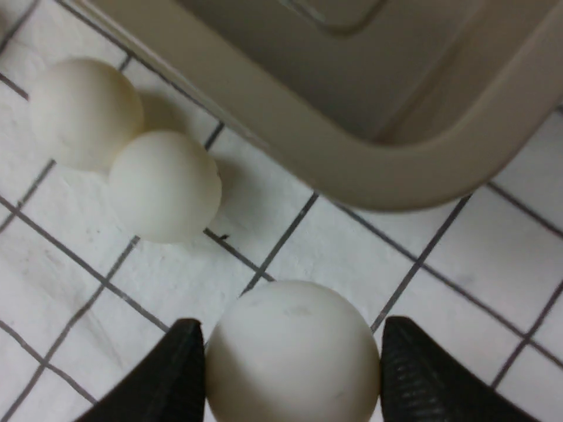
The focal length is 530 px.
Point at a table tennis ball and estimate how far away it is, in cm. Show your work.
Pixel: (292, 358)
Edges: (206, 351), (377, 351)
Size in pixels = 377 - 206 = 171 px
Real size: about 3.5 cm
Depth = focal length * real size / size in pixels = 530 * 3.5 / 171 = 10.8 cm
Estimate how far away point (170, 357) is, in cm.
9.7
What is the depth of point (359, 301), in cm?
19.0
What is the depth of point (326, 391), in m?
0.099
